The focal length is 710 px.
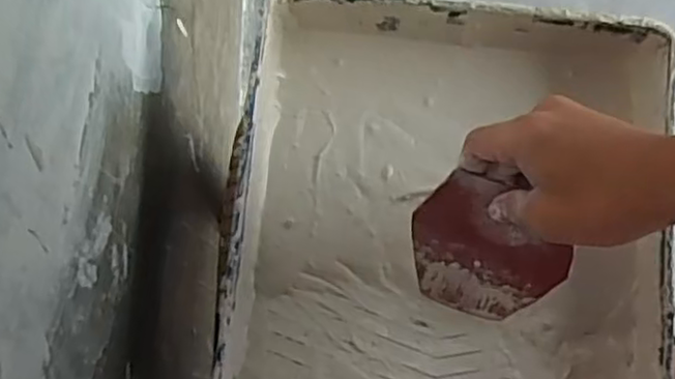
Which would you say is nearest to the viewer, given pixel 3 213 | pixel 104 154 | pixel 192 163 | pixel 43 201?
pixel 3 213

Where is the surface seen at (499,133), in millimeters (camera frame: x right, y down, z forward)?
(88, -31, 389)

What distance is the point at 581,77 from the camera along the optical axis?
515 millimetres

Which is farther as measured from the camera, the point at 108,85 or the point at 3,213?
the point at 108,85

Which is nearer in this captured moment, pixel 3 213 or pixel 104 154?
pixel 3 213

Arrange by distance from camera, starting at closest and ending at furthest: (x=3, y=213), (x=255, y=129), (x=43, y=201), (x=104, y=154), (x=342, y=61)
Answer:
(x=3, y=213) < (x=43, y=201) < (x=104, y=154) < (x=255, y=129) < (x=342, y=61)

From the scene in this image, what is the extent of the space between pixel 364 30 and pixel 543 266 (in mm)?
207

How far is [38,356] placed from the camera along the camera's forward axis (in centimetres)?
32.5

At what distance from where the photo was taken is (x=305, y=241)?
1.571ft

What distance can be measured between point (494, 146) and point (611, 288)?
159 mm

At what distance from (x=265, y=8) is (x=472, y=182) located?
179mm

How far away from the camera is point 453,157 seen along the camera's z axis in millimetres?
491

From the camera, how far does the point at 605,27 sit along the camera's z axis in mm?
469

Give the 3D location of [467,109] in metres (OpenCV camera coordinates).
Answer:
(0.092, -0.057, 0.507)

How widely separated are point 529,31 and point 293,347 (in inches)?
10.37

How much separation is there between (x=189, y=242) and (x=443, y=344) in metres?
0.281

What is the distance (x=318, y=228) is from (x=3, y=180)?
0.757 ft

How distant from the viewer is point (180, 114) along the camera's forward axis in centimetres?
60.5

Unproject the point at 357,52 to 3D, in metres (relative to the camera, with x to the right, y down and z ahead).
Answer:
(0.015, -0.099, 0.515)

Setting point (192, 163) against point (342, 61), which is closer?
point (342, 61)

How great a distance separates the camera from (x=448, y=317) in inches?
18.78

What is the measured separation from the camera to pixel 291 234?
1.572ft

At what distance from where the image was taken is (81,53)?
1.212 feet
